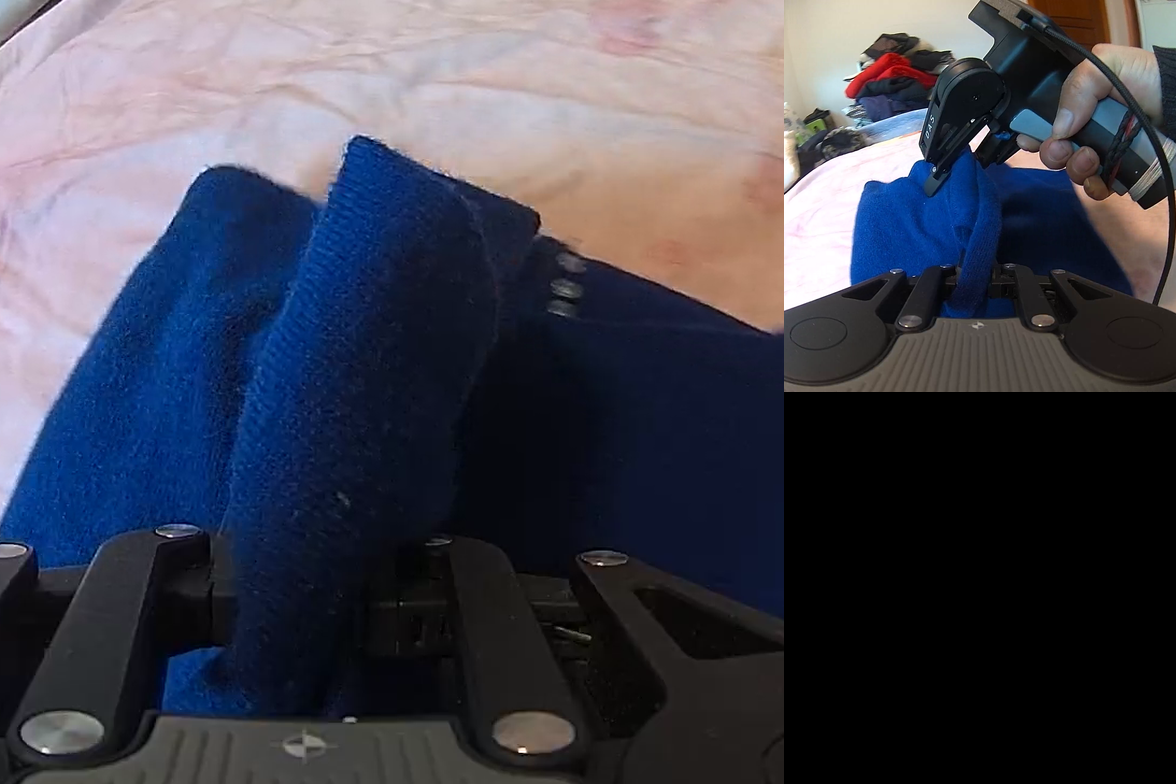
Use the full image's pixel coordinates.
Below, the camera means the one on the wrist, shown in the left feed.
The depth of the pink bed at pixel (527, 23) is two hundred seventy-four millimetres.
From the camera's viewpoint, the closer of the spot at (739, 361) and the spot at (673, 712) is the spot at (673, 712).
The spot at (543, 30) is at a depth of two hundred sixty-nine millimetres.
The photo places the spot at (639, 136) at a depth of two hundred thirty-one millimetres.
